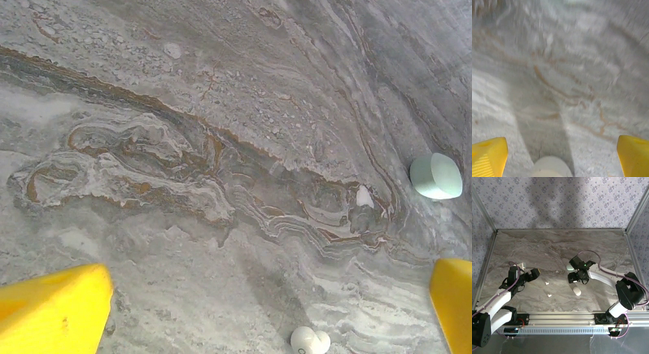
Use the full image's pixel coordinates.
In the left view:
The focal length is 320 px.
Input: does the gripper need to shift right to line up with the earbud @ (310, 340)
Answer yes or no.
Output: yes
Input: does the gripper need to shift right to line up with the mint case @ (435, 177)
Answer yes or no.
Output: yes
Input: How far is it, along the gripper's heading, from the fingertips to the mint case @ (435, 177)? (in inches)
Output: ~7.3 inches
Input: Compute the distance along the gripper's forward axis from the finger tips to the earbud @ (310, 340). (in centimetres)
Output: ~4.8 centimetres
